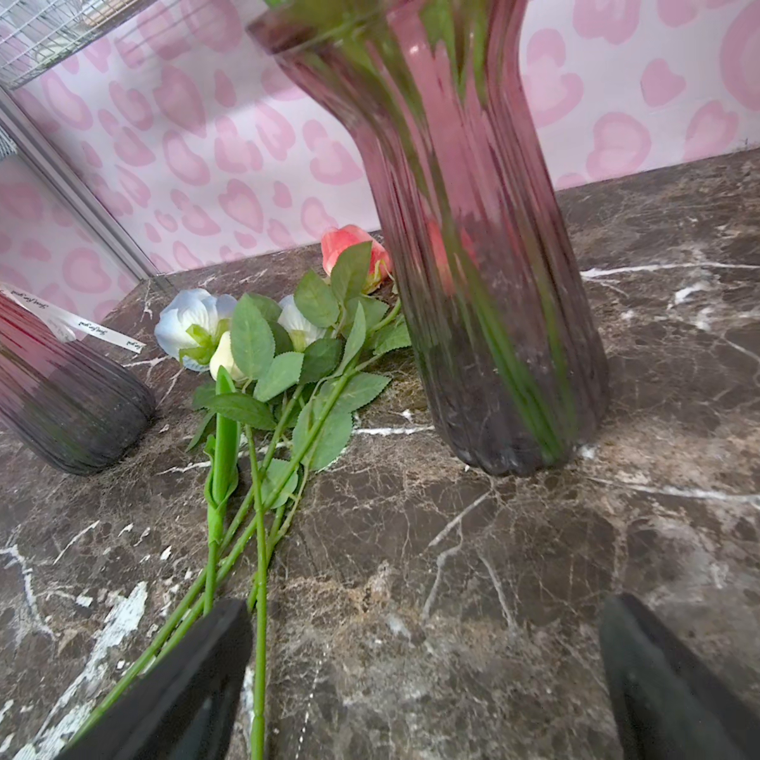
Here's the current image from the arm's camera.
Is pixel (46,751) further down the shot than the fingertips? Yes.
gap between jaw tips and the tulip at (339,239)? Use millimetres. 368 mm.
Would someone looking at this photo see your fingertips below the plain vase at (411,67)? Yes.
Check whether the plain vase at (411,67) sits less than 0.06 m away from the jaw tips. No.
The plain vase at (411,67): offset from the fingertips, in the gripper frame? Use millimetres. 3 mm left, then 110 mm up, then 93 mm forward.
